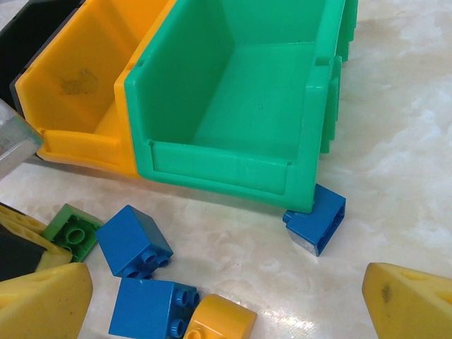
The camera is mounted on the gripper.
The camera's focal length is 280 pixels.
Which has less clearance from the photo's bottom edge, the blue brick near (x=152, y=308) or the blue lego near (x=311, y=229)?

the blue brick

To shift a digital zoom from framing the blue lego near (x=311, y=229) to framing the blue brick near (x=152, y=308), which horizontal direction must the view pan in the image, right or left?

left

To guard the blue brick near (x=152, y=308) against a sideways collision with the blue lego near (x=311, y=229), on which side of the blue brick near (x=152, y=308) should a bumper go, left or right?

right

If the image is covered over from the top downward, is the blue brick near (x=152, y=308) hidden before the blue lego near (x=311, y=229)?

no

